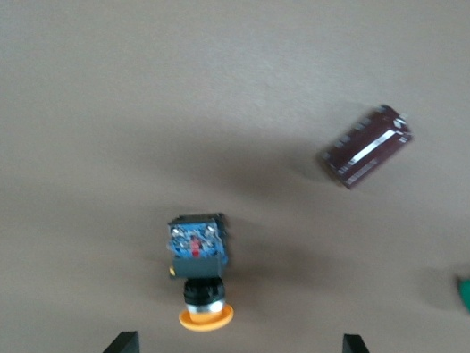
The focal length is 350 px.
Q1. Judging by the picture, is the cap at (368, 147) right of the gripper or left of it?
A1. right

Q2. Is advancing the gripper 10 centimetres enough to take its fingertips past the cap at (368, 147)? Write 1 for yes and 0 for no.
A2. 1

